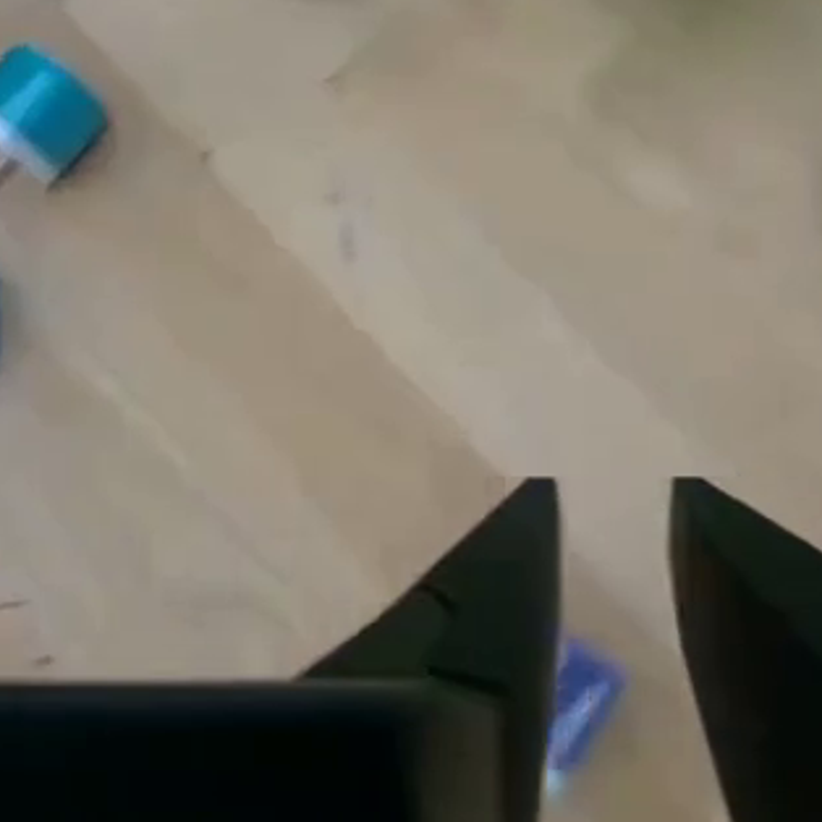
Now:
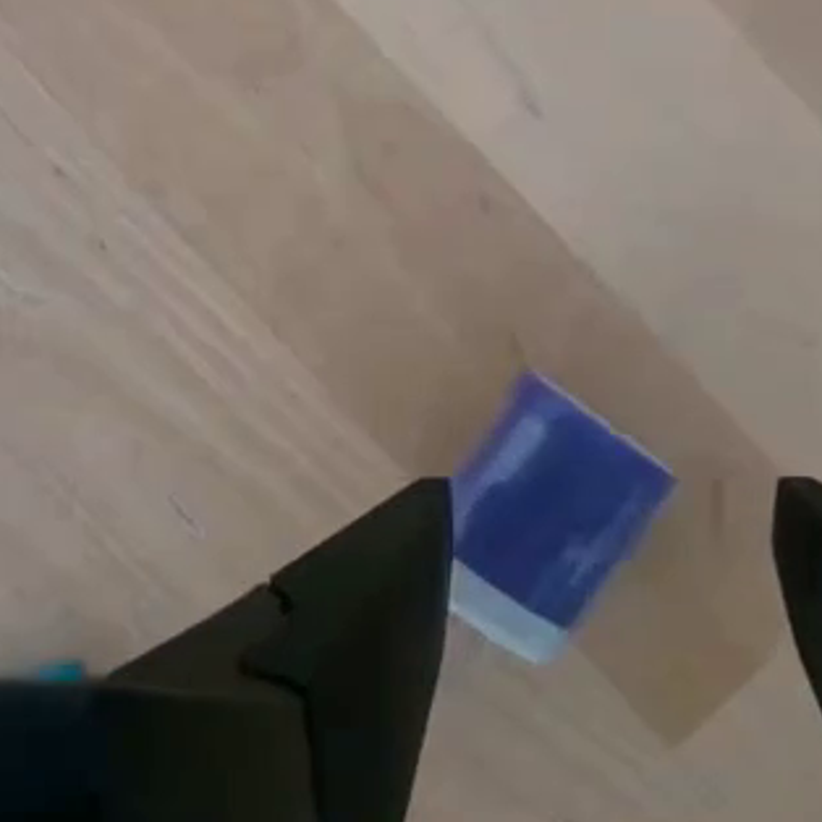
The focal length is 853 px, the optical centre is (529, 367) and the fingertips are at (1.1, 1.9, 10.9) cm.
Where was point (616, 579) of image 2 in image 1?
[598, 738]
